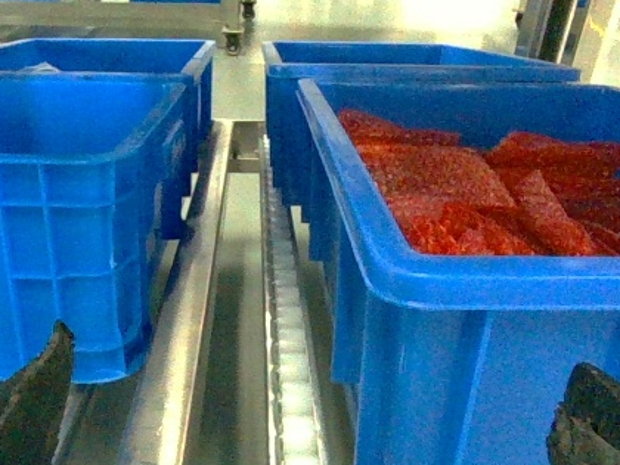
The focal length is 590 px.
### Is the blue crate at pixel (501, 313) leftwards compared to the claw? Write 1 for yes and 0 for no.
0

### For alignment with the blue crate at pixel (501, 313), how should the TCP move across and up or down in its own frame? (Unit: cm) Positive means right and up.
8.6, -6.7

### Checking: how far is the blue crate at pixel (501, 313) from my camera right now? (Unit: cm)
22.2

